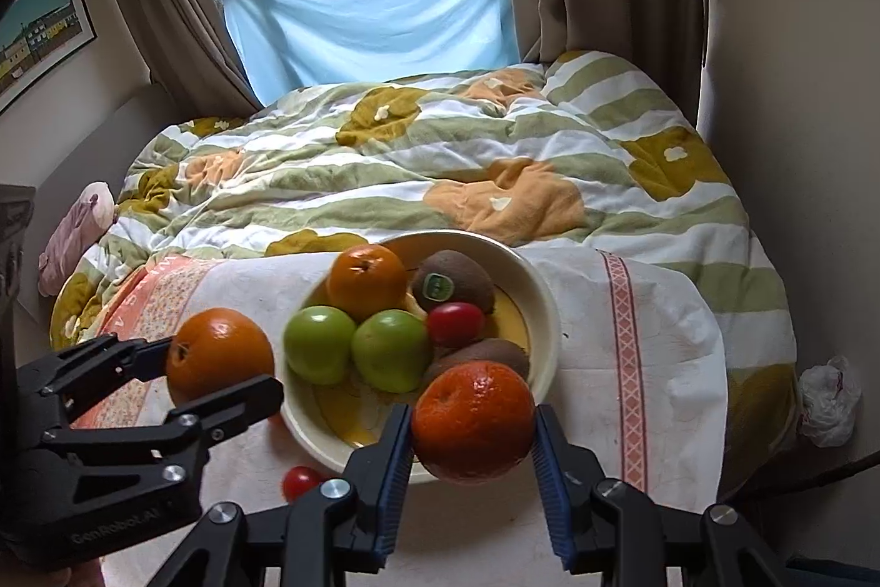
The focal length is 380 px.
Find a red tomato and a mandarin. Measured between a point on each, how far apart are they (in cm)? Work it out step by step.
Red tomato: at (457, 322), depth: about 23.4 cm
Mandarin: at (474, 417), depth: about 9.8 cm
Offset across the image: about 2.6 cm
Depth offset = 23.4 - 9.8 = 13.6 cm
Distance = sqrt(offset across the image^2 + depth offset^2) = sqrt(2.6^2 + 13.6^2) = 13.8 cm
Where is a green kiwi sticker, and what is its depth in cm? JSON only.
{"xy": [436, 288], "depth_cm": 25.6}
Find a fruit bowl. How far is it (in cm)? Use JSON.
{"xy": [526, 313], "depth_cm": 27.2}
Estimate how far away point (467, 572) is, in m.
0.188
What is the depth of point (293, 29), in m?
1.081
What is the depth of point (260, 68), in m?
1.207
